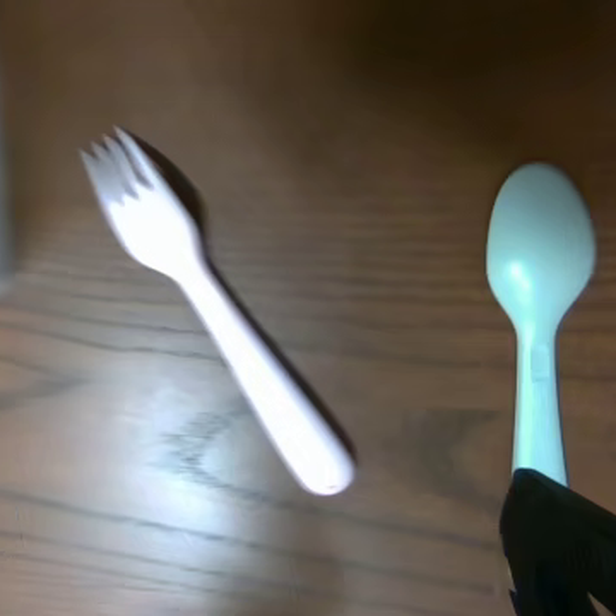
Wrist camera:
**If the white fork near (153, 225) were moved halfway toward the pale mint spoon near (539, 248), would it then be left of the pale mint spoon near (539, 248) in the camera's view?**
Yes

**In a left-to-right mirrored copy of this picture, which half holds the white fork near (153, 225): left or right?**
Right

**If the camera swivels sideways, in which direction, right or left, does the pale mint spoon near (539, 248) get centred before it is lost?**
Right

